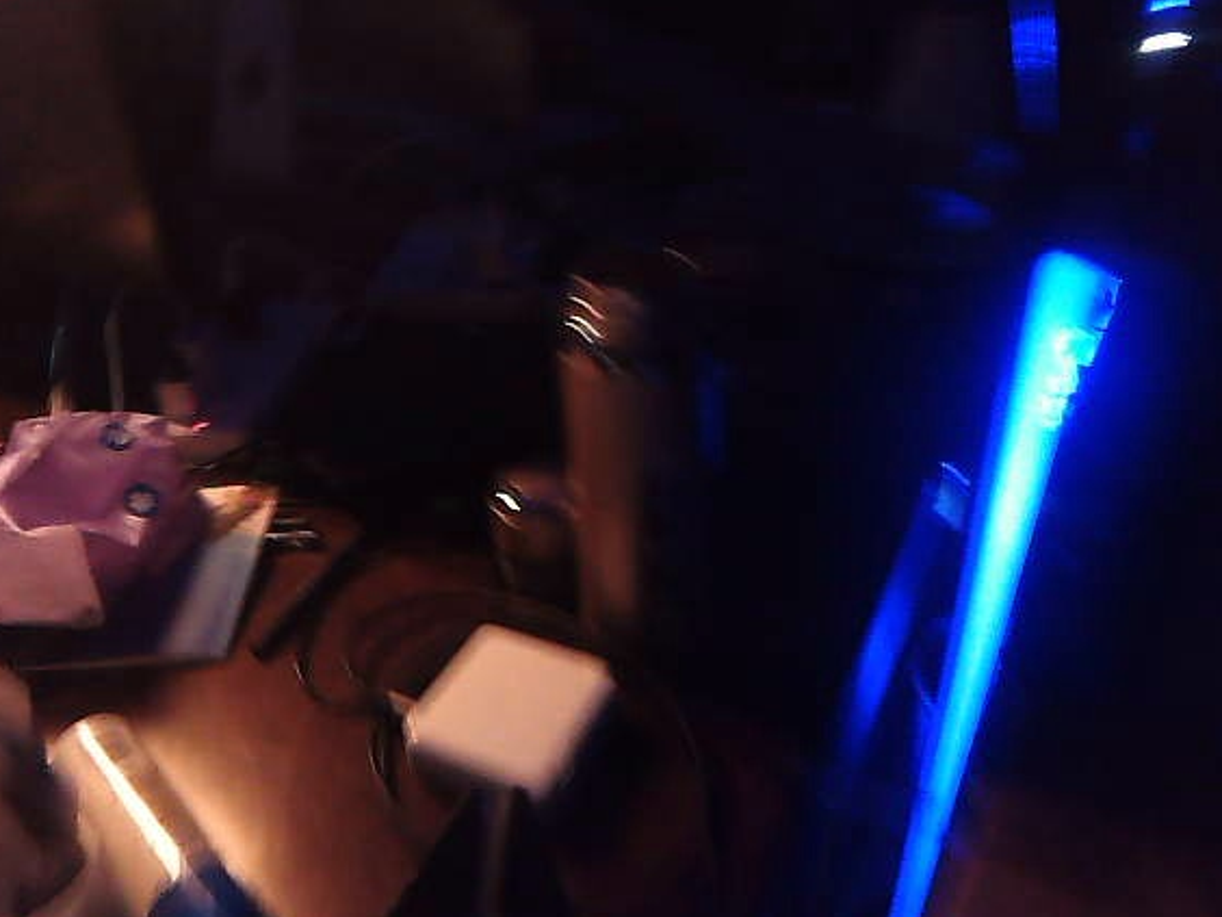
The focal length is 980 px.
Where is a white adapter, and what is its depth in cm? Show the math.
Location: (510, 714)
Endpoints: (430, 688), (585, 736)
Size in pixels = sqrt((585 - 430)^2 + (736 - 688)^2) = 162 px
Actual size: about 8.3 cm
Distance from the camera = focal length * actual size / size in pixels = 980 * 8.3 / 162 = 50.2 cm
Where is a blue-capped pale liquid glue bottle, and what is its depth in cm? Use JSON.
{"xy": [176, 887], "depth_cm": 39.2}
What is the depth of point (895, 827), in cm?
44.7
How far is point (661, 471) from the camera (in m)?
0.46
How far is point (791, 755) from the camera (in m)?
0.48
